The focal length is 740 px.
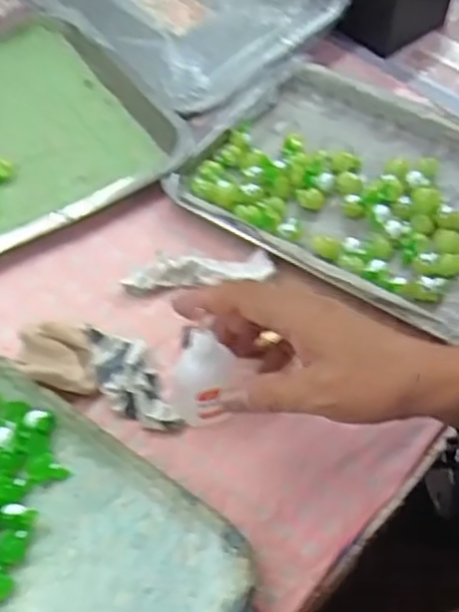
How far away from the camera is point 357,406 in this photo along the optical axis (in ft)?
1.31

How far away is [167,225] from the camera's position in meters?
0.59

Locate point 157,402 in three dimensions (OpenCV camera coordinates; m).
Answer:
(-0.047, 0.064, 0.486)

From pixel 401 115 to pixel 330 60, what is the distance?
3.77 inches

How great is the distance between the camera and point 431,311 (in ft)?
1.75

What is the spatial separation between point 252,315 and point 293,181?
208 millimetres

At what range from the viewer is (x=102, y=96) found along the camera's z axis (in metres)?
0.69

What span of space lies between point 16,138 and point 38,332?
0.711ft

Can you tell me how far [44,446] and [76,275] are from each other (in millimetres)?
145

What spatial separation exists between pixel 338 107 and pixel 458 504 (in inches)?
15.05

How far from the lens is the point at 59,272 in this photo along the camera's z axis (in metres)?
0.57

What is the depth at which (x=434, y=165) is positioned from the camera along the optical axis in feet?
2.03

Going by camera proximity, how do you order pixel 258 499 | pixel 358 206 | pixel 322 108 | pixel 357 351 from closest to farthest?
pixel 357 351 → pixel 258 499 → pixel 358 206 → pixel 322 108

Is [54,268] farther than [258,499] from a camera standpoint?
Yes

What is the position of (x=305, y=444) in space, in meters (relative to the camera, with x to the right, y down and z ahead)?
(0.050, 0.091, 0.477)

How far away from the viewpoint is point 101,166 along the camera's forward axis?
64.1 centimetres

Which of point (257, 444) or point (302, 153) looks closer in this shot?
point (257, 444)

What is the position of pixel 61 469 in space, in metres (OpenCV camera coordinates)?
(-0.105, 0.103, 0.462)

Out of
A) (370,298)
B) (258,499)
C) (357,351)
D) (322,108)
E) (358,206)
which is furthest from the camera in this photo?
(322,108)

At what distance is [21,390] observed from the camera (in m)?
0.49

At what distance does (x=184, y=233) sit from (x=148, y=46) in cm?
20.4

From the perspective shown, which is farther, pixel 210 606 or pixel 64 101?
pixel 64 101

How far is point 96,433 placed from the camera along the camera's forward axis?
466mm
